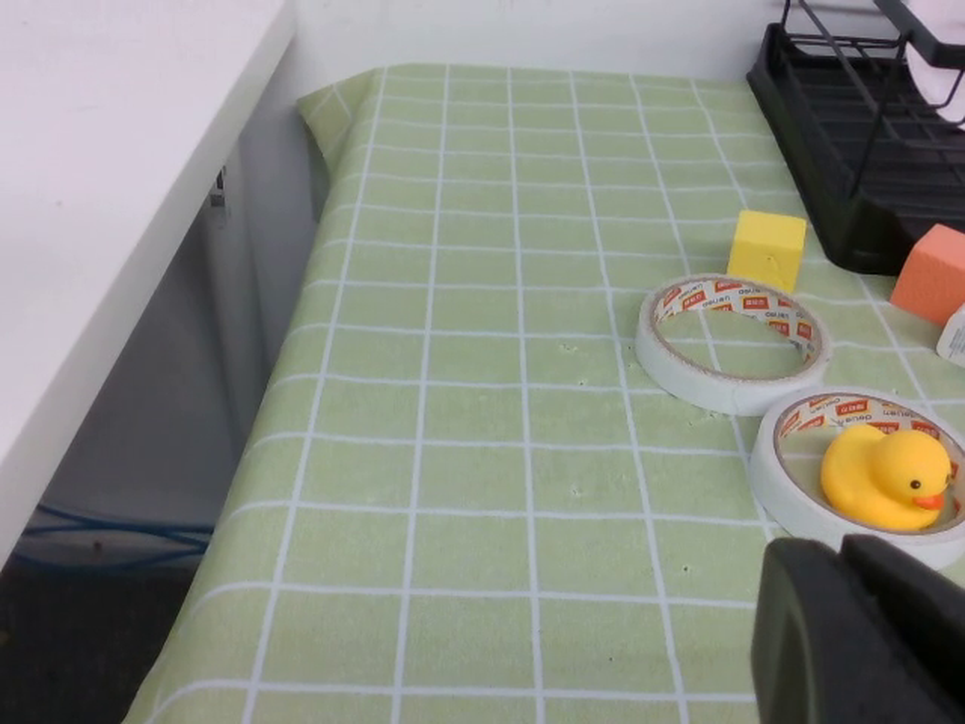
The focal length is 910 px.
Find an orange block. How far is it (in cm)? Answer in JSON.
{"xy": [929, 290], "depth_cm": 47.9}
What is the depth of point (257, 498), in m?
0.38
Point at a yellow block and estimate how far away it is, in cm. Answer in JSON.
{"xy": [769, 240], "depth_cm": 47.0}
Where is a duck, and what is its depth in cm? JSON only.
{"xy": [882, 478], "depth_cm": 35.7}
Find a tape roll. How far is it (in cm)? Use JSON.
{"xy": [715, 391], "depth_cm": 41.7}
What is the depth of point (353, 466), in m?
0.39
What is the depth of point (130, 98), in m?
0.61
